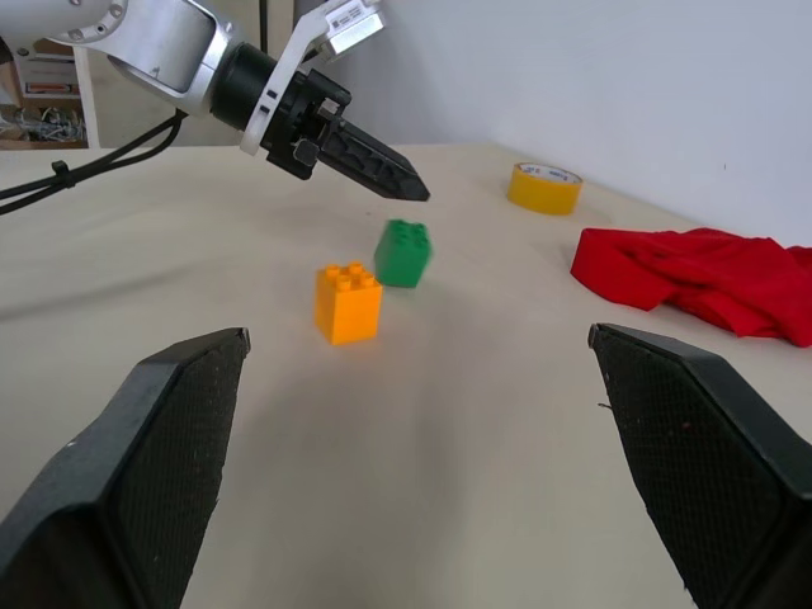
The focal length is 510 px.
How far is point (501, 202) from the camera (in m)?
0.622
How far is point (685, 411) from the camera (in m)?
0.071
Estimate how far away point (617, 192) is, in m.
0.753
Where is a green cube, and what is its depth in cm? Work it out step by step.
Position in the image: (405, 251)
Endpoints: (396, 287), (409, 222)
Span in the image = √((409 − 396)² + (287 − 222)²) = 66 px
Physical span ≈ 4.7 cm
Depth = focal length × physical span ÷ span in the image = 510 × 4.7 ÷ 66 = 36.3 cm
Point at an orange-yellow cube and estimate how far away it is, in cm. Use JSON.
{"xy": [349, 302], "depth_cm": 30.0}
